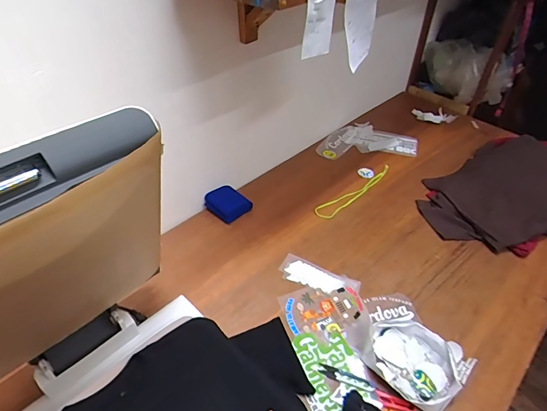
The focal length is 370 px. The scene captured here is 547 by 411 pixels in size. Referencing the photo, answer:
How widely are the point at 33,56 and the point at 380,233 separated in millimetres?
970

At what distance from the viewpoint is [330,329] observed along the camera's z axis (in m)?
0.889

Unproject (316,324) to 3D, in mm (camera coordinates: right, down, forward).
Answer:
(102, 285, 896)

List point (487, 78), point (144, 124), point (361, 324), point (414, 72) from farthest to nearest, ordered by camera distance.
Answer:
1. point (414, 72)
2. point (487, 78)
3. point (361, 324)
4. point (144, 124)

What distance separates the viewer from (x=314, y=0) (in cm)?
63.2

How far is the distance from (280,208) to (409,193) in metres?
0.447

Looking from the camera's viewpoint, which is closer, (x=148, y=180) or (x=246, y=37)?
(x=148, y=180)

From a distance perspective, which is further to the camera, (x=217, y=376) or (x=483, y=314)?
(x=483, y=314)

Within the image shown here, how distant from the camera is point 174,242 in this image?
3.461 feet

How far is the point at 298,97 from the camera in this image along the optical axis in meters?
1.342

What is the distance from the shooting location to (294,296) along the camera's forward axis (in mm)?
950

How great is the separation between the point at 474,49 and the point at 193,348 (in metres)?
1.562

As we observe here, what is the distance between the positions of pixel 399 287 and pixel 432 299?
0.083 metres

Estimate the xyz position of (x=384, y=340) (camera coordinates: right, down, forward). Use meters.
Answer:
(0.253, 0.308, 0.852)

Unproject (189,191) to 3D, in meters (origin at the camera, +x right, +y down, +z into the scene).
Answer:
(-0.248, -0.042, 1.105)

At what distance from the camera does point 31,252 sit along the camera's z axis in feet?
1.500

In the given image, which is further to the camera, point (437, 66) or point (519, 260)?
point (437, 66)

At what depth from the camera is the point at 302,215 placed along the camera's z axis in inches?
46.29

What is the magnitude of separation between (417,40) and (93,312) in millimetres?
1604

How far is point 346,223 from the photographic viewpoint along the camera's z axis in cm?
115.8

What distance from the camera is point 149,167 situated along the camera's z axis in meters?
0.531

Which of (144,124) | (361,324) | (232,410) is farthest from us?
(361,324)

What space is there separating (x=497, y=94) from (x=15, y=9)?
5.528 feet
